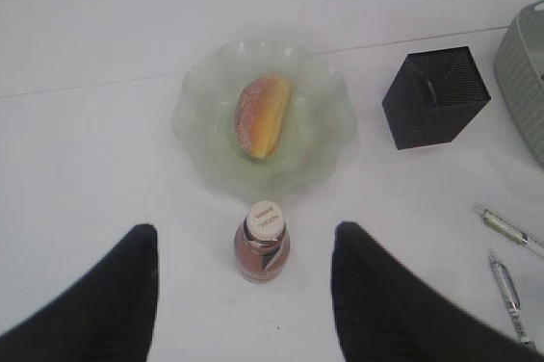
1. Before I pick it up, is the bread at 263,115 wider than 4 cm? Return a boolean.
True
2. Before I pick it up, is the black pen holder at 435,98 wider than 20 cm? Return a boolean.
False
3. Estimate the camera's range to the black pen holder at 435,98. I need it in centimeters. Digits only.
51.0
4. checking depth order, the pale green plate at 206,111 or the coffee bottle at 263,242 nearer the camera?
coffee bottle
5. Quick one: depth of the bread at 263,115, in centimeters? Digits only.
55.8
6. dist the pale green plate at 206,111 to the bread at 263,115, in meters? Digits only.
0.085
